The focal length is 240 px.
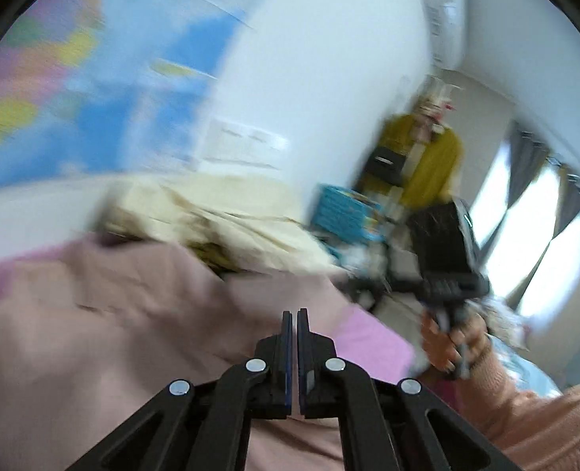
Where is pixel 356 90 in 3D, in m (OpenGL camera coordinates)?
(0.223, 0.505, -0.704)

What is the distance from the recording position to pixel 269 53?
399mm

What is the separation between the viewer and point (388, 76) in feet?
2.649

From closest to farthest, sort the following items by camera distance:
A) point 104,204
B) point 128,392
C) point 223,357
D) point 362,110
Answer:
point 128,392 → point 223,357 → point 104,204 → point 362,110

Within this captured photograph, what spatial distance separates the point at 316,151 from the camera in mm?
739

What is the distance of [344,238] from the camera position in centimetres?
86.3

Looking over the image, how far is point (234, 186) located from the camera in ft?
1.609

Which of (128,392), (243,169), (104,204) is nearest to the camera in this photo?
(128,392)

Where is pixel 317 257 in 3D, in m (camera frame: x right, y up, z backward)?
(0.049, -0.039, -0.428)

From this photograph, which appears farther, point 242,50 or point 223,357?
point 242,50

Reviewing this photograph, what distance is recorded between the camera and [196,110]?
1.210 ft

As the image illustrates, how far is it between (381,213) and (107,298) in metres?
1.031

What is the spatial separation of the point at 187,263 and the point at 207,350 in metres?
0.117

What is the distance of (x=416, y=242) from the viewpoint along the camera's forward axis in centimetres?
21.7

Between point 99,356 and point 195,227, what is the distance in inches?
9.31

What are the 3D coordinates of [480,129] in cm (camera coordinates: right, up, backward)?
(136.6, 80.8, -122.6)

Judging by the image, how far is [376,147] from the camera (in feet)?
3.376

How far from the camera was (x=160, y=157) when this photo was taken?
366 millimetres

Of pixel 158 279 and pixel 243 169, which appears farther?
pixel 243 169

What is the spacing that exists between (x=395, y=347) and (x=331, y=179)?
66.5 cm

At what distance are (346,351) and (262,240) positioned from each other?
234 millimetres

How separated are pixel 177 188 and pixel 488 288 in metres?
0.435

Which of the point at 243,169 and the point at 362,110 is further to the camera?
the point at 362,110
